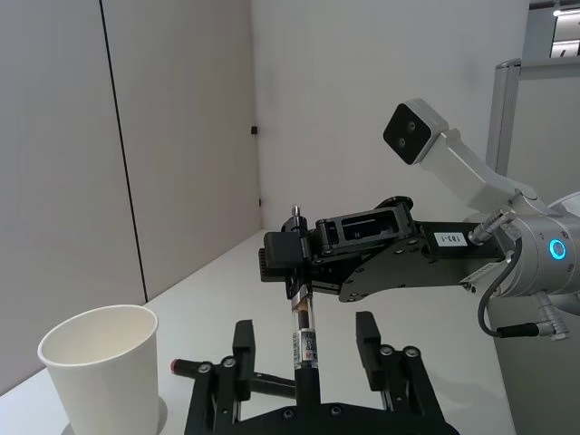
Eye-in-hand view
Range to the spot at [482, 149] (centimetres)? 68.6 centimeters
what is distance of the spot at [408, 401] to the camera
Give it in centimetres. 13.1 centimeters
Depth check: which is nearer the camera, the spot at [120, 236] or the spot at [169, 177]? the spot at [120, 236]
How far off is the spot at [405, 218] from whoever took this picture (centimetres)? 18.1 centimeters
